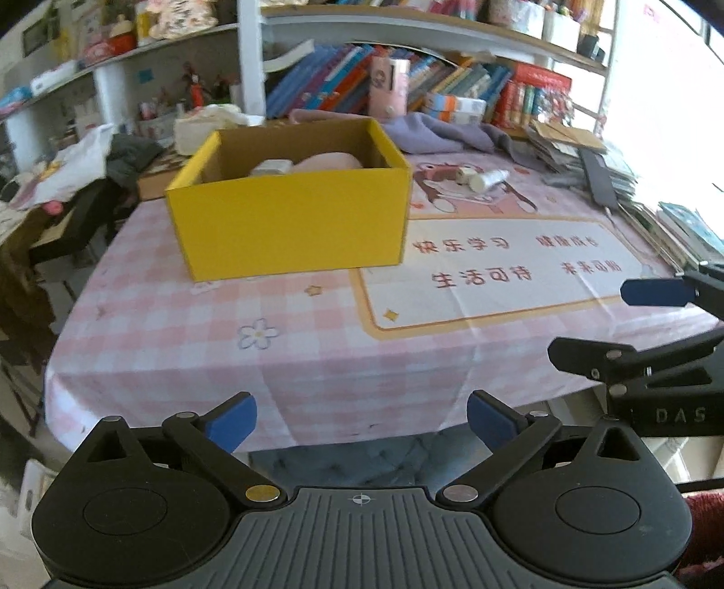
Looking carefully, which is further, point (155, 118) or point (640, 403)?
point (155, 118)

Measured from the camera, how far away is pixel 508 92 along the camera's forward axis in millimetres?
704

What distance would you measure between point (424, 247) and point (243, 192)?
225 millimetres

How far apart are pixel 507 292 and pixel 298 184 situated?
25.1cm

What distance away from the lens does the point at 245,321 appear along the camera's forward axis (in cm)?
31.2

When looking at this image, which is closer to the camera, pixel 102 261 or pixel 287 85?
pixel 102 261

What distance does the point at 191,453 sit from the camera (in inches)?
2.70

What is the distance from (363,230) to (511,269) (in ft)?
0.632

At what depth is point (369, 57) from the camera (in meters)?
0.623

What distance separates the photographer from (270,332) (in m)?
0.304

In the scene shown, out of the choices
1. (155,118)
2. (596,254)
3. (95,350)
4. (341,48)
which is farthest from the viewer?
(155,118)

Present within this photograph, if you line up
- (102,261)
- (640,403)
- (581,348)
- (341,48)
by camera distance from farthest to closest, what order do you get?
(341,48)
(102,261)
(581,348)
(640,403)

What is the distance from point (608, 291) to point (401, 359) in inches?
12.41

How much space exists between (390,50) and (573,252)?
2.015 feet

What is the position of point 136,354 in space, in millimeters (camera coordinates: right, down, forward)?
(-223, 40, 276)

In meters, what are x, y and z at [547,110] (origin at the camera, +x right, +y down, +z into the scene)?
(0.497, -0.548, 0.692)

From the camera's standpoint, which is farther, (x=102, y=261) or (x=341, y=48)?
(x=341, y=48)

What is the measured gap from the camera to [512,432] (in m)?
0.090

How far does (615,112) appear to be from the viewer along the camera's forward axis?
91.5 cm

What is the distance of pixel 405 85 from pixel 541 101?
393 mm

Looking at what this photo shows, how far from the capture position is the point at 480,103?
685 mm

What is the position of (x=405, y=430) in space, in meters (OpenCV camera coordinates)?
(0.053, 0.149, 0.412)

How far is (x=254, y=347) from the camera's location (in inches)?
11.45
